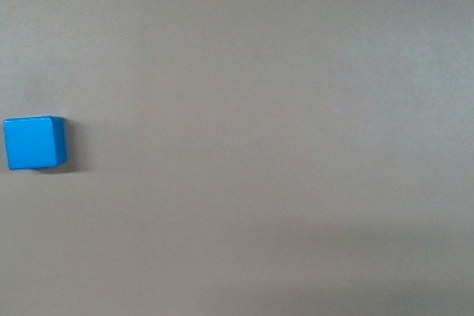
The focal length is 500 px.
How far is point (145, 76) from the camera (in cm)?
52.0
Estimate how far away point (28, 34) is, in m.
0.512
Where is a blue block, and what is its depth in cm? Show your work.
Location: (34, 140)
Edge pixels: (33, 116), (37, 169)
Span in pixels = sqrt((37 - 33)^2 + (169 - 116)^2) = 53 px
Physical span ≈ 5.1 cm
Distance = focal length * physical span / span in pixels = 500 * 5.1 / 53 = 48.1 cm
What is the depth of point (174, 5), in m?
0.508
